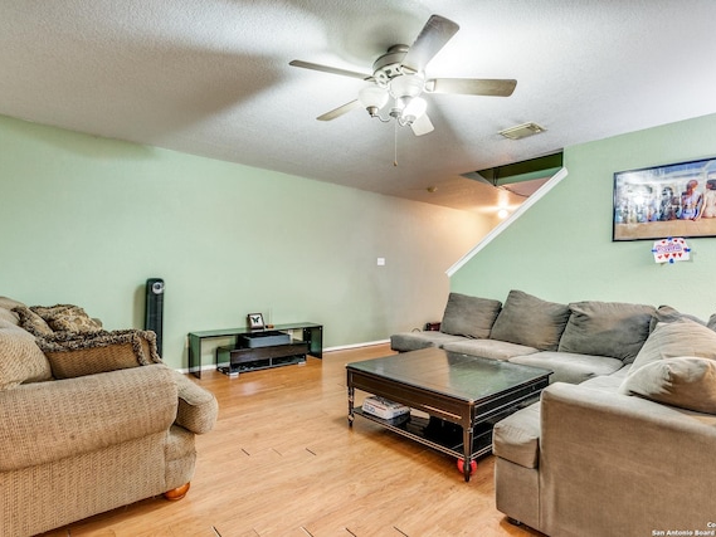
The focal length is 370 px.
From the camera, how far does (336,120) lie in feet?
10.1

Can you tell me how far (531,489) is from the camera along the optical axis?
4.90 ft

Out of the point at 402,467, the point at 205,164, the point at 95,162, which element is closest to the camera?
the point at 402,467

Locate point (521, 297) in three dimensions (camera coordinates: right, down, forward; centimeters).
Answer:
(162, 29, 370)

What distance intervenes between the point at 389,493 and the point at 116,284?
3.23 meters

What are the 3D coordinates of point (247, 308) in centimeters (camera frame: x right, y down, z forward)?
(-132, 48, 444)

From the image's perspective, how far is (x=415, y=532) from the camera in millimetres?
1540

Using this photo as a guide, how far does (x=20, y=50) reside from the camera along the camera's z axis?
212 centimetres

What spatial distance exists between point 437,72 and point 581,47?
79 centimetres

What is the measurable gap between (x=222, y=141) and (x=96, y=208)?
1330 millimetres

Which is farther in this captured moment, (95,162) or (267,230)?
(267,230)

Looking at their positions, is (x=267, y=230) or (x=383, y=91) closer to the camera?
(x=383, y=91)

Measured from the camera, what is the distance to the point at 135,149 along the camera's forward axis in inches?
145

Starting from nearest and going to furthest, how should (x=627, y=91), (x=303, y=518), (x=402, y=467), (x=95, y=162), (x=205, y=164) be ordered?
(x=303, y=518)
(x=402, y=467)
(x=627, y=91)
(x=95, y=162)
(x=205, y=164)

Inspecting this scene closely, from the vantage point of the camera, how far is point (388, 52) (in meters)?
2.07

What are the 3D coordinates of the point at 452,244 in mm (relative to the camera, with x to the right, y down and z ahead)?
(1763, -449, 6984)

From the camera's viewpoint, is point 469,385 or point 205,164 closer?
point 469,385

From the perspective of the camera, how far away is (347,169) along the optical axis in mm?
4453

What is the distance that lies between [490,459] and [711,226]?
2.51 metres

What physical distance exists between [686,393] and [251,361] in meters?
3.66

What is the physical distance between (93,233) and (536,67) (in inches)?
153

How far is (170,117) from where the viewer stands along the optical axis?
3.04m

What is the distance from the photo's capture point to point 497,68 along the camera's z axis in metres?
2.28
